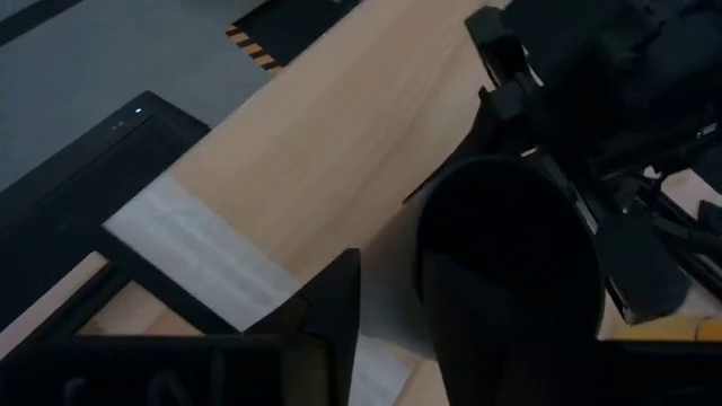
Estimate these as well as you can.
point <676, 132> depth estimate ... 152 millimeters
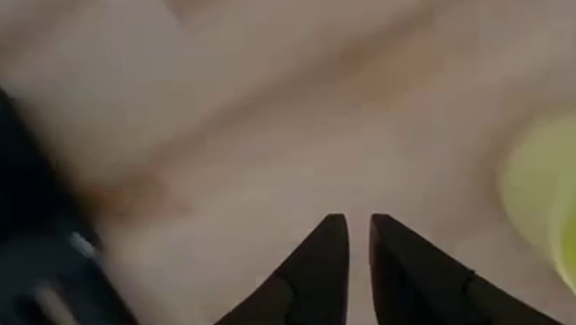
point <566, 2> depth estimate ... 265 millimeters
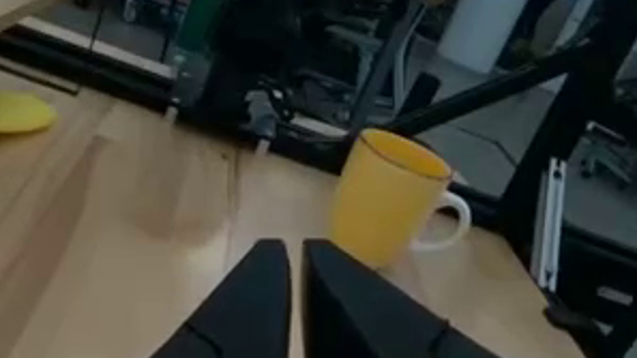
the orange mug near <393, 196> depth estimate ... 587 millimeters
